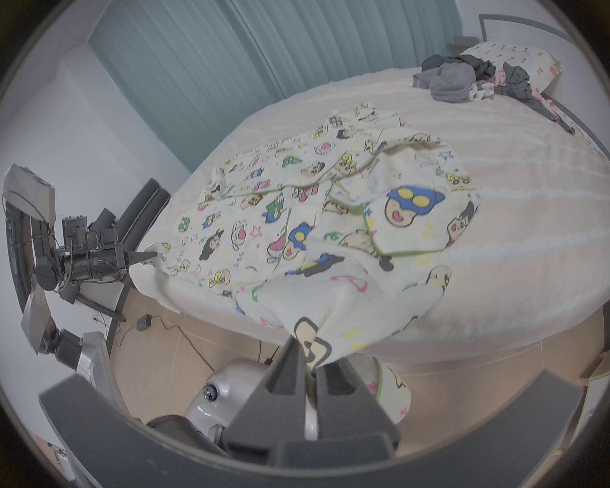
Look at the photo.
- From where the camera stands, is the surface at (291, 220) or the surface at (230, 213) closer? Answer in a sentence.
- The surface at (291, 220) is in front.
- I'd like to know which is nearer the camera: the surface at (326, 222) or the surface at (263, 253). Tell me briefly.
- The surface at (326, 222).
- how about the surface at (208, 116), is it farther than 3100 mm from the camera
- No.
